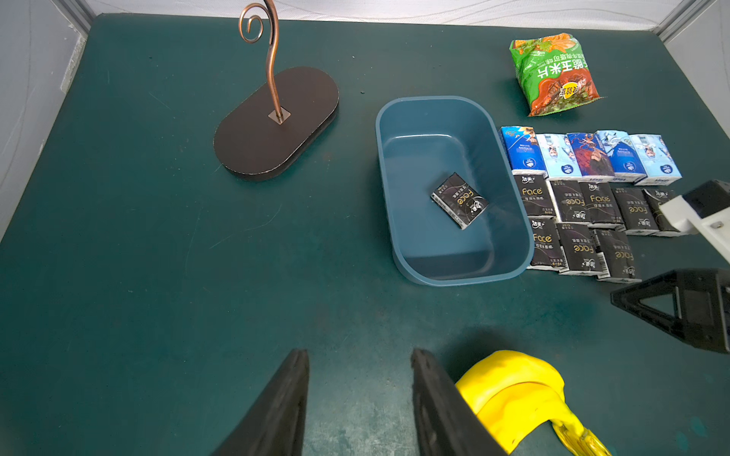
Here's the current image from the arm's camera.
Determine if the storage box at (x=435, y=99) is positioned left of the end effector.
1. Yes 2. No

2. No

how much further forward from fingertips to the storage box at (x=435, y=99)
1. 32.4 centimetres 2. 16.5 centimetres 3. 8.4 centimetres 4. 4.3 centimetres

1. 32.4 centimetres

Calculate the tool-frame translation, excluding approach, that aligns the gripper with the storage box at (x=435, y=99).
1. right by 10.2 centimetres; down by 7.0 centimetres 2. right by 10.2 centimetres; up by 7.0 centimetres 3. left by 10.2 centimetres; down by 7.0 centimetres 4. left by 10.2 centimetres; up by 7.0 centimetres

2. right by 10.2 centimetres; up by 7.0 centimetres

